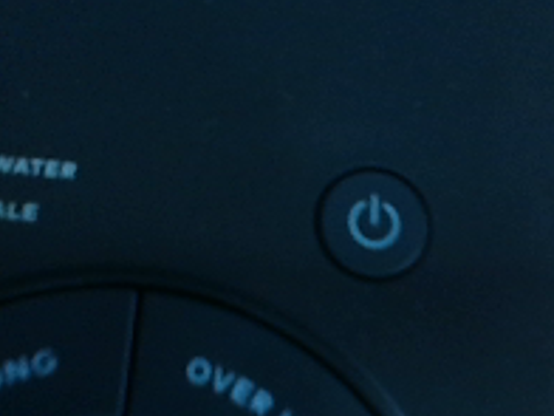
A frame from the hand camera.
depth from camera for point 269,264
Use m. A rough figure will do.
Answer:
around 0.09 meters
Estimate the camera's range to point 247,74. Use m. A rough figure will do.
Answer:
around 0.10 meters
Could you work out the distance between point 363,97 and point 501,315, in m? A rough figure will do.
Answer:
around 0.03 meters
